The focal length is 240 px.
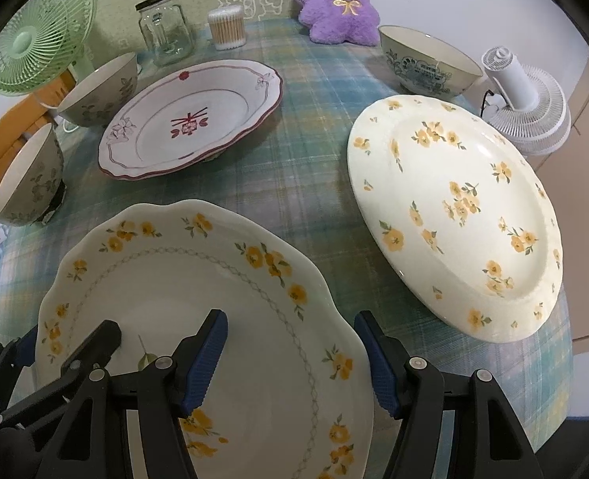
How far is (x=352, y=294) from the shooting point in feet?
0.435

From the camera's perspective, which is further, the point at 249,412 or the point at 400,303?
the point at 400,303

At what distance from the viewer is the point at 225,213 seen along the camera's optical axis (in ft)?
0.388

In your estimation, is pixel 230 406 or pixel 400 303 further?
pixel 400 303

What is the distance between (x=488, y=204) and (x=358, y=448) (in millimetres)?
194

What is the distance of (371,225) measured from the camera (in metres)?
0.114

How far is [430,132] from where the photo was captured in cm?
16.7

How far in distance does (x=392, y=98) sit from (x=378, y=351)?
0.598 ft

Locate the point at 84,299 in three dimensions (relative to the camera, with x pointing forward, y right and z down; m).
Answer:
(0.112, -0.140, 0.037)

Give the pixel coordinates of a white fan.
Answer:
[527, 104]

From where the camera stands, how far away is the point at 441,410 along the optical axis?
4.8 cm

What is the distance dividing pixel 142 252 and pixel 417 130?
217 millimetres

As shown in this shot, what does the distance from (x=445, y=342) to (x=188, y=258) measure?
0.530ft

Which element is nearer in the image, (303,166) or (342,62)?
(303,166)

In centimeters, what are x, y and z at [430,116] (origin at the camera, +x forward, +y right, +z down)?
(16.3, 11.5, -10.6)

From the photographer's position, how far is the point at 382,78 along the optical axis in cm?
23.7

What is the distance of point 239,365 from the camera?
0.359 feet

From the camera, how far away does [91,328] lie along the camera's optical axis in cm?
11.1
